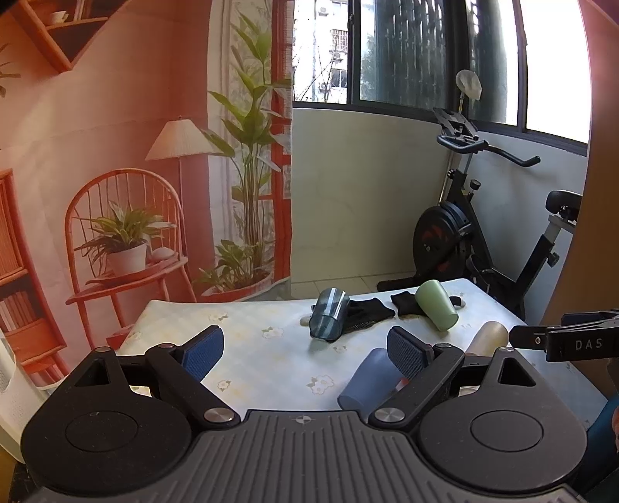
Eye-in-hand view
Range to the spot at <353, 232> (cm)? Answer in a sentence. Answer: In this image, the depth of the spot at <353, 232> is roughly 160.2 centimeters.
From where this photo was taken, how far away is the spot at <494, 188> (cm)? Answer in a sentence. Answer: Measured from the camera, the spot at <494, 188> is 124.1 centimeters away.
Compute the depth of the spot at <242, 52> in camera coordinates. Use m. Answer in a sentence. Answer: The range from the camera to the spot at <242, 52> is 0.797 meters.
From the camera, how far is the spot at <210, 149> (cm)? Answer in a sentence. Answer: The distance between the lens and the spot at <210, 149> is 87.2 centimeters.
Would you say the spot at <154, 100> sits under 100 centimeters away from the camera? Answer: yes
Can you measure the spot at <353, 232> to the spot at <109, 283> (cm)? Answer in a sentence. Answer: The Euclidean distance from the spot at <353, 232> to the spot at <109, 283> measures 124.4 centimeters.
